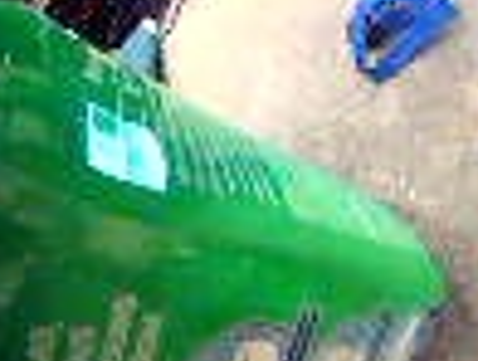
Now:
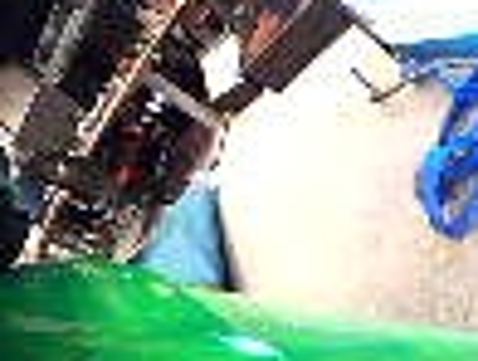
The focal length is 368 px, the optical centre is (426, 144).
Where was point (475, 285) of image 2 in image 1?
[385, 123]
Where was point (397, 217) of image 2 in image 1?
[328, 59]
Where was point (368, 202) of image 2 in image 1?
[303, 48]
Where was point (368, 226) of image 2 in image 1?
[299, 70]
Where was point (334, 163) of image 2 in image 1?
[279, 12]
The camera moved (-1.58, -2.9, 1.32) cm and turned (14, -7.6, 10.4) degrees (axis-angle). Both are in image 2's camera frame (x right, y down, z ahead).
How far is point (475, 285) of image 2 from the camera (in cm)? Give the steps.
Match in image 1: (385, 123)
Lens distortion: too large to triangulate
Depth by eye ≈ 16.1 cm
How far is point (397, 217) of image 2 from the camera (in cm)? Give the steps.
Match in image 1: (328, 59)
Lens distortion: small
With the camera's turn undone = (328, 59) rotated by (-14, 7.6, -10.4) degrees = (375, 165)
Parallax in y = 165 - 217 = -52 px
Pixels from centre = 165 - 144 = 21 px
Depth = (focal length · move down - pixels from centre · move ahead) / parallax = (368 · (-2.9) - 21 · 1.32) / (-52) = (-1067.2 - 27.72) / (-52) = -1094.92 / (-52) = 21.1 cm
